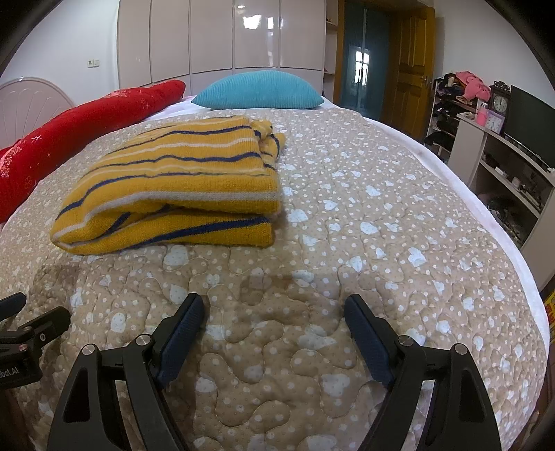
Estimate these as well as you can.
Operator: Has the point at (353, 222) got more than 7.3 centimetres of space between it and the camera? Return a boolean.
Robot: True
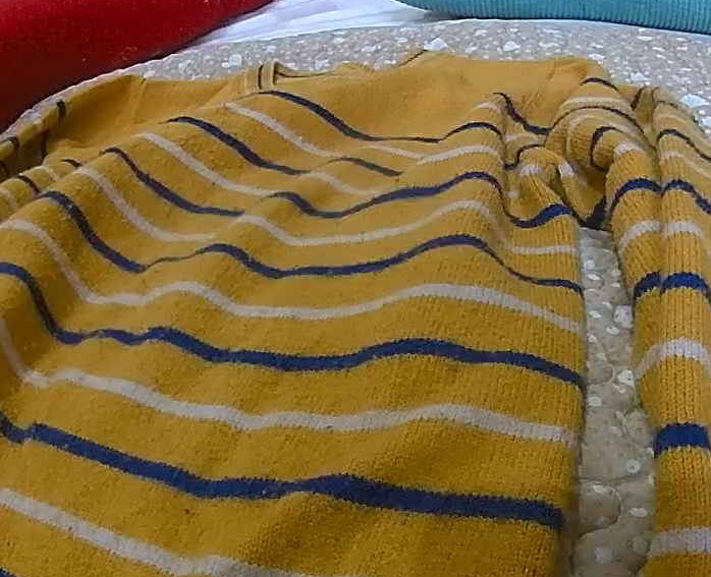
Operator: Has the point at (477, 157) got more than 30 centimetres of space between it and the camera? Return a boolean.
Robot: False
